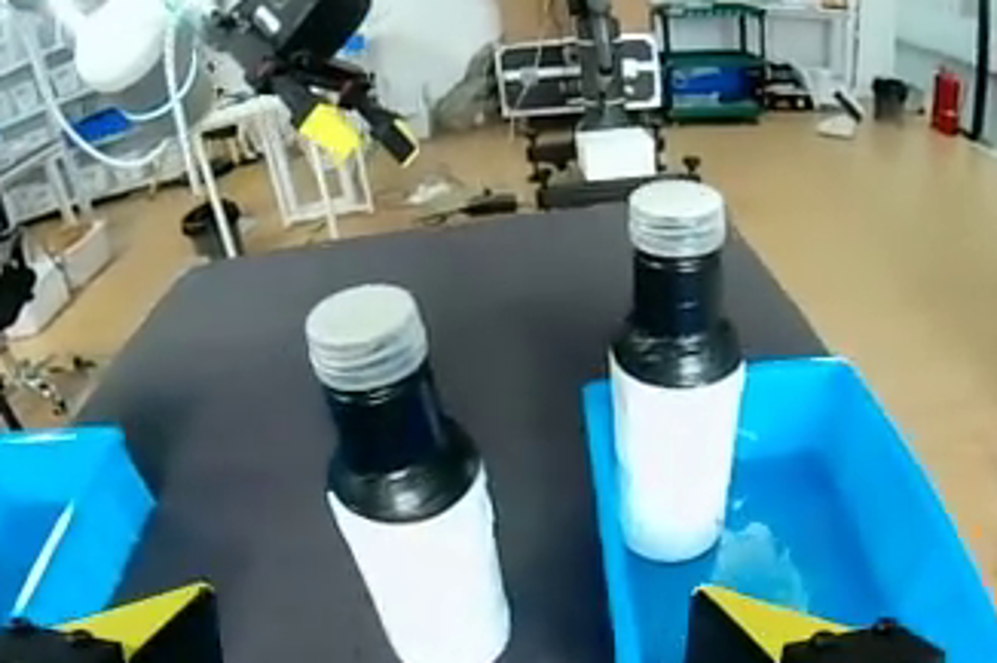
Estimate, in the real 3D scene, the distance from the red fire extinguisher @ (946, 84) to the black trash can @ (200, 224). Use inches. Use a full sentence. Measured in 3D, the distance from the red fire extinguisher @ (946, 84) to the black trash can @ (200, 224) is 171.4 inches.
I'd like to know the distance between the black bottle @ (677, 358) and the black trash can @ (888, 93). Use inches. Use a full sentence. From the black bottle @ (677, 358) to the black trash can @ (888, 93) it is 174.6 inches.
